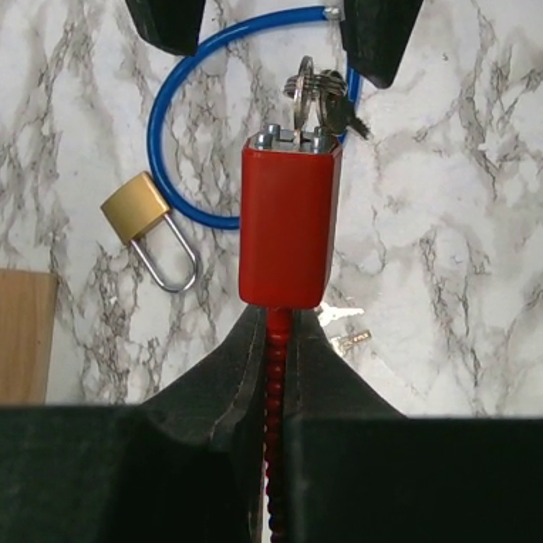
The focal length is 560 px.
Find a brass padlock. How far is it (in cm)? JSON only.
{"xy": [137, 206], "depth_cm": 50.8}
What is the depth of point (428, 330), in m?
0.457
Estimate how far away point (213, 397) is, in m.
0.083
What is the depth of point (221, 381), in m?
0.090
